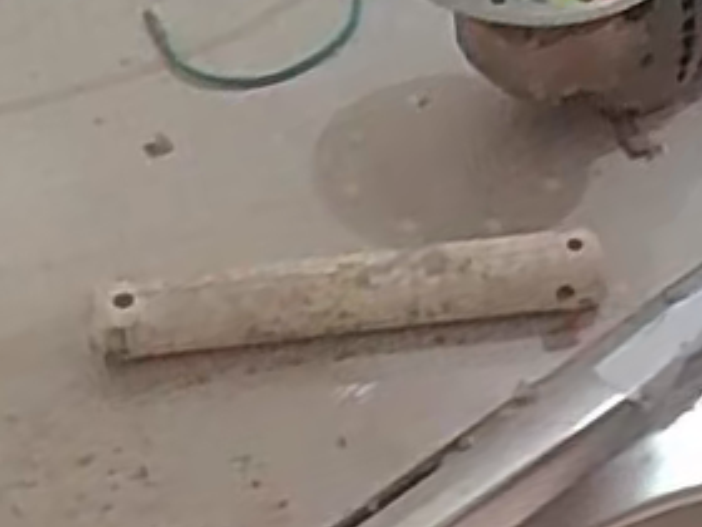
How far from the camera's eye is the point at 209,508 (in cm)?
43.0

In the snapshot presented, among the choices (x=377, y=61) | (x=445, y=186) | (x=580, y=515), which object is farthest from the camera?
(x=377, y=61)

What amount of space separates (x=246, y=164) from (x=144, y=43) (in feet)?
0.301

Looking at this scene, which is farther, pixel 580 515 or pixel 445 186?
pixel 445 186

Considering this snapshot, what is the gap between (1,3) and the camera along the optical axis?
25.09 inches

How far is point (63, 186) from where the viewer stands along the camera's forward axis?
1.770 feet

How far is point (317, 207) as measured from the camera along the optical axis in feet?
1.725

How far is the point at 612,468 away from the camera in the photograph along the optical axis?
17.39 inches

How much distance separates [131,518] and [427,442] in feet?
0.295

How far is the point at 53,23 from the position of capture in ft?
2.043

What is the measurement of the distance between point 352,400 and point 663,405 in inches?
3.86

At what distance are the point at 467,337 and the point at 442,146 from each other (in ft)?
0.324

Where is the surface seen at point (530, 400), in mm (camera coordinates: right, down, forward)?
(56, 43, 450)

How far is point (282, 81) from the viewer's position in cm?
57.8

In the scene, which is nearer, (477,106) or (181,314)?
(181,314)

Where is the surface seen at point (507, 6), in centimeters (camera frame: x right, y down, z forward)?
(5.1, -8.4, 47.2)

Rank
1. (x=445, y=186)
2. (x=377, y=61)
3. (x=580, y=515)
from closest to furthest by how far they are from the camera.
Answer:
1. (x=580, y=515)
2. (x=445, y=186)
3. (x=377, y=61)

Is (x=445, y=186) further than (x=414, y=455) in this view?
Yes

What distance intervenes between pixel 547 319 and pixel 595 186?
7.3 cm

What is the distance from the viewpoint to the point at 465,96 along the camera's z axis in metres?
0.558

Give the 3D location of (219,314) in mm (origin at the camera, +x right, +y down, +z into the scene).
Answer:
(-41, 16, 462)

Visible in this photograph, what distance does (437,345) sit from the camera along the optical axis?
471 millimetres

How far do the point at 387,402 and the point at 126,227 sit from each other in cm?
12.8
